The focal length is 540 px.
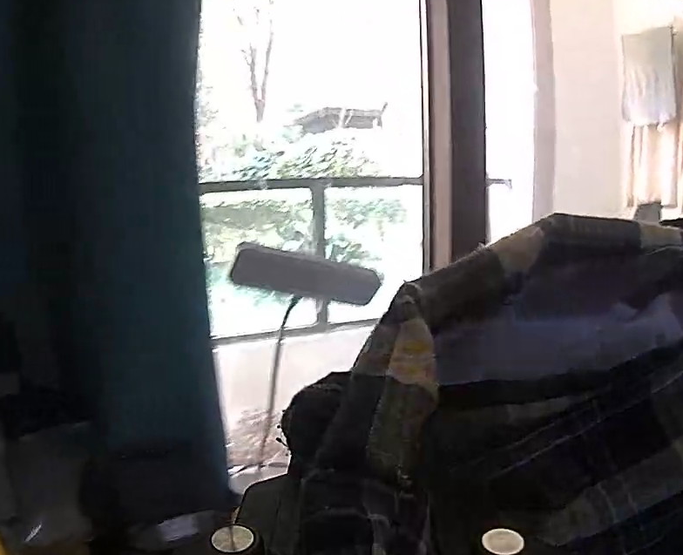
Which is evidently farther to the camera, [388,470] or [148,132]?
[148,132]

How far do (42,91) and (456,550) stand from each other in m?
0.45

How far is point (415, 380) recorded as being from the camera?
94 mm

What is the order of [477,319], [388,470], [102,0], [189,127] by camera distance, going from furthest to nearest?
[189,127] > [102,0] > [477,319] > [388,470]

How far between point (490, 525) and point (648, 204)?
2.16 m

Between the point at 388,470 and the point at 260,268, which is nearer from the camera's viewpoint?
the point at 388,470

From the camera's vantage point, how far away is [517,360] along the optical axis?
0.11 m

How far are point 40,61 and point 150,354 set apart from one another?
0.912ft

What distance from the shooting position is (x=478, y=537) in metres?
0.07

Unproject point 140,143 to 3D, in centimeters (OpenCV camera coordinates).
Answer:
(-16.4, -11.0, 40.8)

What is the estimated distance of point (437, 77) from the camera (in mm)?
661

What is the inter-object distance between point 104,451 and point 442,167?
528 mm

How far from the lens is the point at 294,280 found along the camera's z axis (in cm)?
49.7

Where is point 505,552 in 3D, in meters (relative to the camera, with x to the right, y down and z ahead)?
(0.024, 0.040, 0.068)

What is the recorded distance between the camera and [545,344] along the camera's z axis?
112mm

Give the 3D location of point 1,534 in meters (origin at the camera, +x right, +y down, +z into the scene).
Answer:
(-0.264, 0.191, 0.315)

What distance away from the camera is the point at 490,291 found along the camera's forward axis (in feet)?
0.37

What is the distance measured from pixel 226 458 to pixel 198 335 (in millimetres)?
158

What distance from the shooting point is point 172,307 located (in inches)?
18.34

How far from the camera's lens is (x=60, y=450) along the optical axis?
45.0 centimetres

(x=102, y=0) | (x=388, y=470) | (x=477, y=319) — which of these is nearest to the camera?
(x=388, y=470)

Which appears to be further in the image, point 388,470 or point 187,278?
point 187,278
